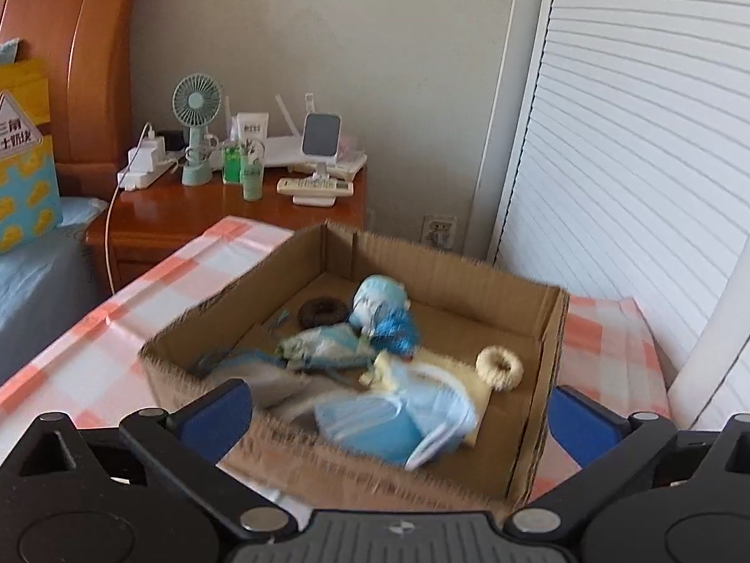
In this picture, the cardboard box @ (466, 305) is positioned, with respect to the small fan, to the right.
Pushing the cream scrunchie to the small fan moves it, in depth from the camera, farther
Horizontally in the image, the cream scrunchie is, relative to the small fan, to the right.
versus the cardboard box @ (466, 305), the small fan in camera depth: farther
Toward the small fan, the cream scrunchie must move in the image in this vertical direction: up.
